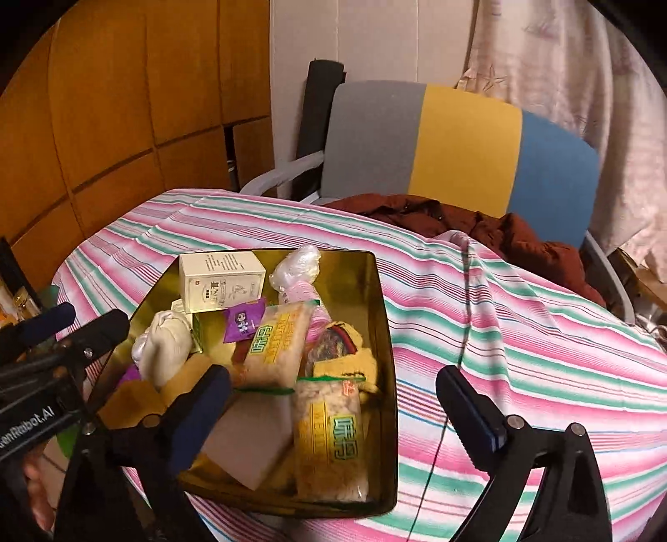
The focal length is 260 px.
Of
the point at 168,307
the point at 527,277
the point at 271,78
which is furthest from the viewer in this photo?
the point at 271,78

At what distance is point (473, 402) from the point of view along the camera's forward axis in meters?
0.076

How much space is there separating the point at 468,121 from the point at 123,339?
1032 mm

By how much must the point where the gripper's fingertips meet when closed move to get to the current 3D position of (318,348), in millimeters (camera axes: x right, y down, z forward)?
(-13, 12, 90)

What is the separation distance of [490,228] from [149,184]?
1.214m

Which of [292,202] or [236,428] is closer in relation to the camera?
[236,428]

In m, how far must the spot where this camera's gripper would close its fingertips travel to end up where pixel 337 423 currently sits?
0.068

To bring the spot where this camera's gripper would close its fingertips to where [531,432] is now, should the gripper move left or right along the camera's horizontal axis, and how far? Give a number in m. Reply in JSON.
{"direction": "right", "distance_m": 0.063}

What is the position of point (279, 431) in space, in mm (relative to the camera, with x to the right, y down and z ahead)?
(-41, 109, 176)

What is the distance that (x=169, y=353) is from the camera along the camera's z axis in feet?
0.605

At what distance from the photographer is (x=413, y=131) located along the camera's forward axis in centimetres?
77.4

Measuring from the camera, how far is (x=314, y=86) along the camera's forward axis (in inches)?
35.43

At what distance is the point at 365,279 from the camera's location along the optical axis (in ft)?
1.088

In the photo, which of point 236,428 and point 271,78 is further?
point 271,78

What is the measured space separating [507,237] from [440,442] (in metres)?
0.650

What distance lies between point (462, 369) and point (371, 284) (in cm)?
14.5

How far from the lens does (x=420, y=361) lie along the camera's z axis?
253 millimetres

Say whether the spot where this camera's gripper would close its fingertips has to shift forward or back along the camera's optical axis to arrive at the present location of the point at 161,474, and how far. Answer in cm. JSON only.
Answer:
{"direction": "back", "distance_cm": 8.6}

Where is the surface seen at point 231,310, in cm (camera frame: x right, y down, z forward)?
(-11.3, 2.1, 27.3)

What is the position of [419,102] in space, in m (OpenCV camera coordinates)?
(0.321, -0.698, 0.714)

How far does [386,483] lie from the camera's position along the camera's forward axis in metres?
0.142

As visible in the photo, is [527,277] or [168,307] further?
[527,277]

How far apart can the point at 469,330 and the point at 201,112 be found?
1234 mm

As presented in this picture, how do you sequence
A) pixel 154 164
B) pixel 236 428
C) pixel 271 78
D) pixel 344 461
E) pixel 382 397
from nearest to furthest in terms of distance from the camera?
1. pixel 344 461
2. pixel 236 428
3. pixel 382 397
4. pixel 154 164
5. pixel 271 78

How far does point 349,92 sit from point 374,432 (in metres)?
1.124

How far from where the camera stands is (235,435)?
0.552ft

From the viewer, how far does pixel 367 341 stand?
27.5cm
